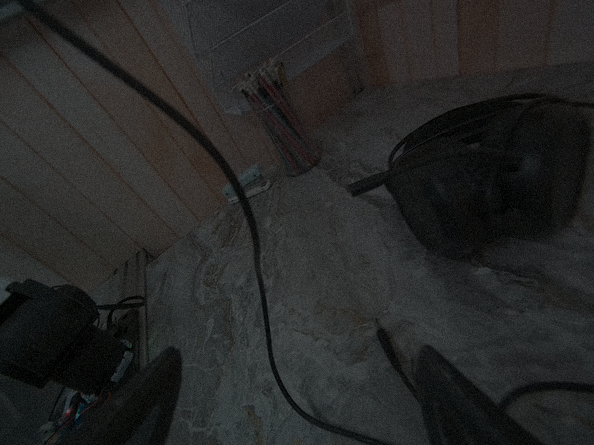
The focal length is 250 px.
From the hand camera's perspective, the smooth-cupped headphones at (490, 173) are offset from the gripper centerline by 3.4 centimeters up.
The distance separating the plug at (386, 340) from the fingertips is 15.1 centimeters.
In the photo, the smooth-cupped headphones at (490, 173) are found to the right of the gripper.
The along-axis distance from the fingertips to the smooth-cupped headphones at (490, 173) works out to 10.8 centimeters.
